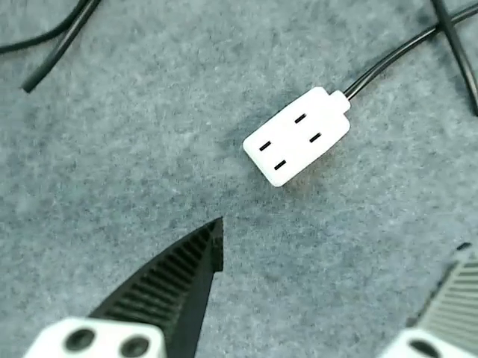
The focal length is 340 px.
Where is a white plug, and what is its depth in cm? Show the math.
Position in the image: (312, 123)
Endpoints: (258, 166), (346, 98)
Size in pixels = sqrt((346 - 258)^2 + (166 - 98)^2) = 111 px
Actual size: about 5.5 cm
Distance = focal length * actual size / size in pixels = 340 * 5.5 / 111 = 16.8 cm
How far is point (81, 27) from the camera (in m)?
0.189
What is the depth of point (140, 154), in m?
0.191
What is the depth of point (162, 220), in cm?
19.3
